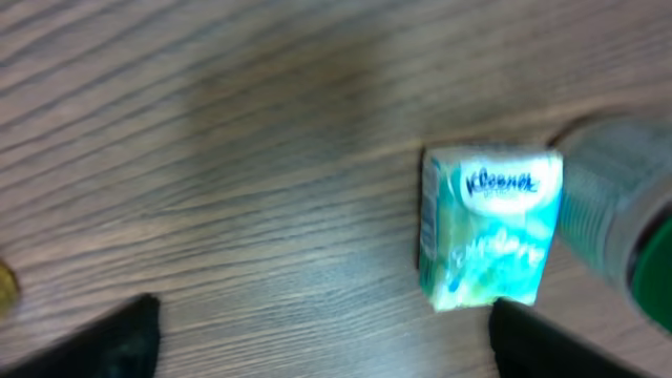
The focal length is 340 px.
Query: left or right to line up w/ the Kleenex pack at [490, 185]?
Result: right
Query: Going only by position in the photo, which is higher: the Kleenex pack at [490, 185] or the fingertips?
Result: the Kleenex pack at [490, 185]
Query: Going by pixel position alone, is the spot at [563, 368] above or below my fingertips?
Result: below
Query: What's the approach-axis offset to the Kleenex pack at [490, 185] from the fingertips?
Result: 2.1 inches
